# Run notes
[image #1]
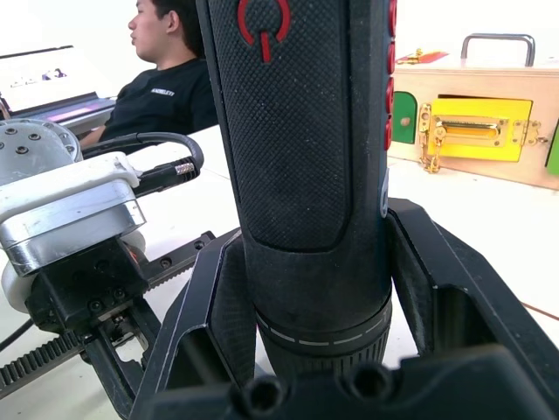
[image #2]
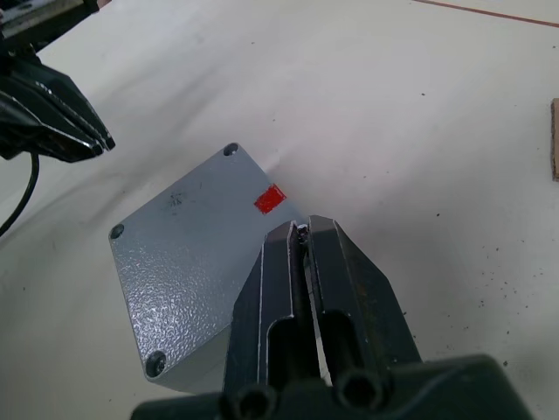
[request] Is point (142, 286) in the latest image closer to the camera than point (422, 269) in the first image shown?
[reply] nope
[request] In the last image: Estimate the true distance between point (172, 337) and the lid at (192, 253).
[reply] 3 centimetres
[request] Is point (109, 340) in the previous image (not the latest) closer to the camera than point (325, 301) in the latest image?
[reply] nope
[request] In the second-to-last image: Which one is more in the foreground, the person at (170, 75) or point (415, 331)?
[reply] point (415, 331)
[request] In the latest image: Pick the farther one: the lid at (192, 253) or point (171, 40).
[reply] point (171, 40)
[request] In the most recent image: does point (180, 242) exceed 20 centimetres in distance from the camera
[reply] nope
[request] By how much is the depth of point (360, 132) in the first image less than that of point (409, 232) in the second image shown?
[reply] 10 centimetres
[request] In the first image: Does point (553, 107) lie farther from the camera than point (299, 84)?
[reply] yep
